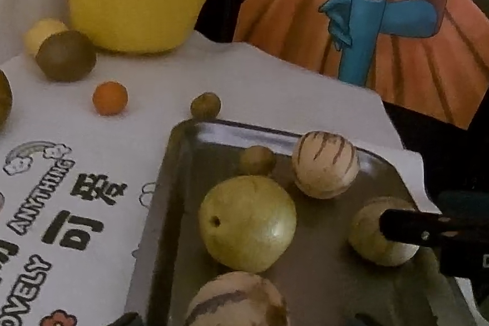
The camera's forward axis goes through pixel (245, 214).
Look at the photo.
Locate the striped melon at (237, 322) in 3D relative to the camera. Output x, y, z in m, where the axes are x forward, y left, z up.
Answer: (0.161, 0.003, -0.041)
